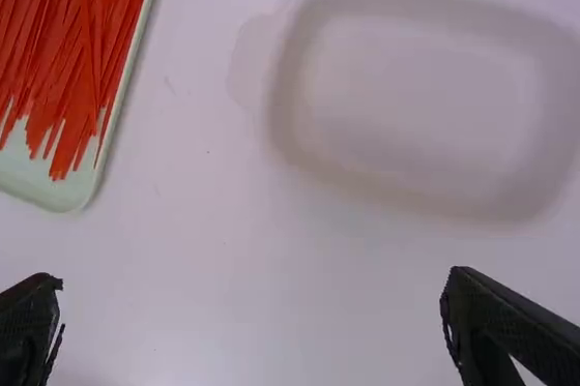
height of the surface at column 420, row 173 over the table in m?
about 0.000 metres
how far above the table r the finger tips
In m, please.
about 0.204 metres
